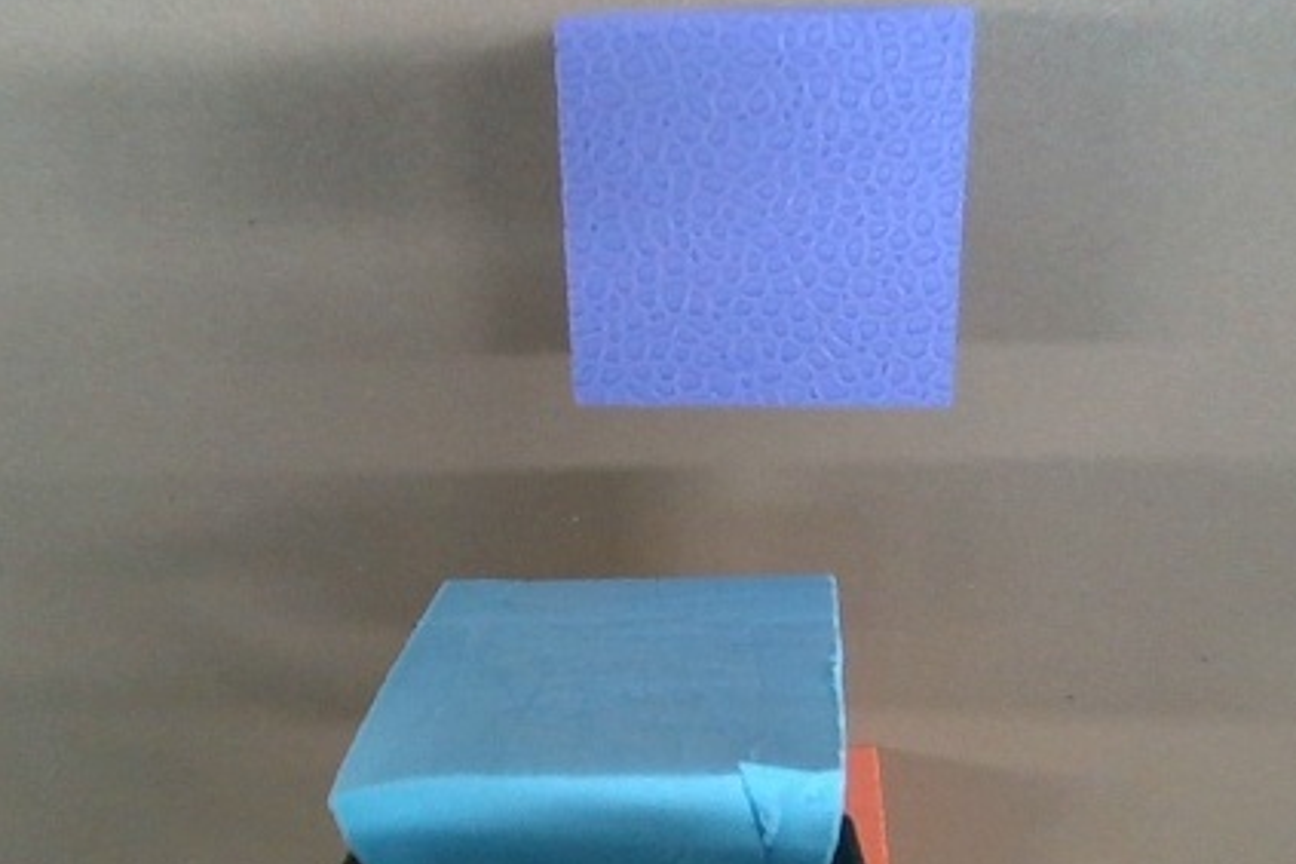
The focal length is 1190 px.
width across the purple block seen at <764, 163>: 58 millimeters
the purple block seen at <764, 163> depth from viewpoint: 173 millimeters
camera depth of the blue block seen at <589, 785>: 132 millimeters
